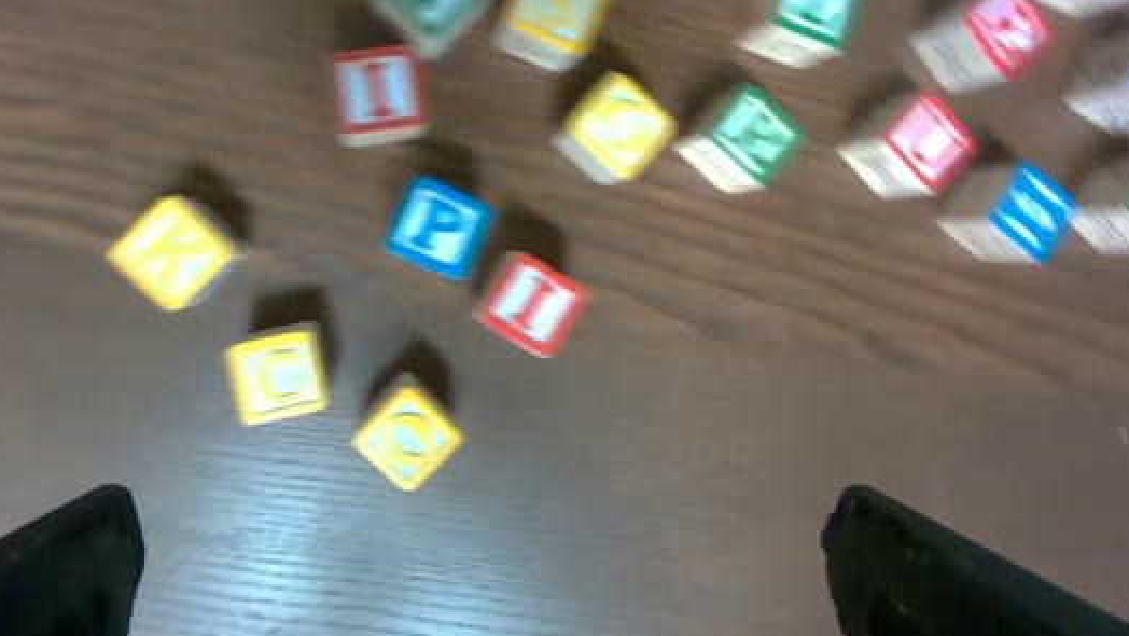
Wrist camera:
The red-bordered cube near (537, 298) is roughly 3.4 cm across.
